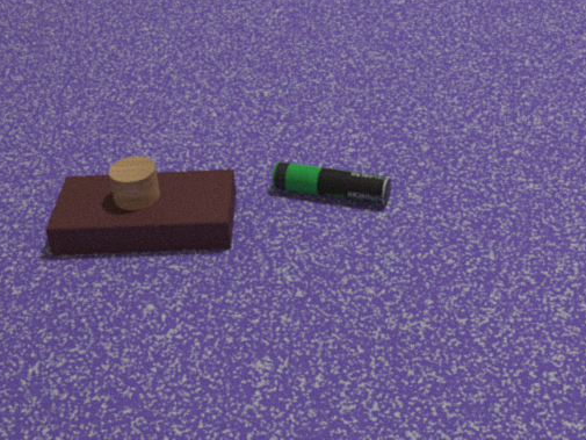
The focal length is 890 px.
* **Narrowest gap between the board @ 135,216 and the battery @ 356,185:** 0.014 meters
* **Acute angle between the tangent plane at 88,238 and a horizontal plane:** 90°
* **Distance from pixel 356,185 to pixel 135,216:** 0.081 meters
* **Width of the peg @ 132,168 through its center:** 0.017 meters
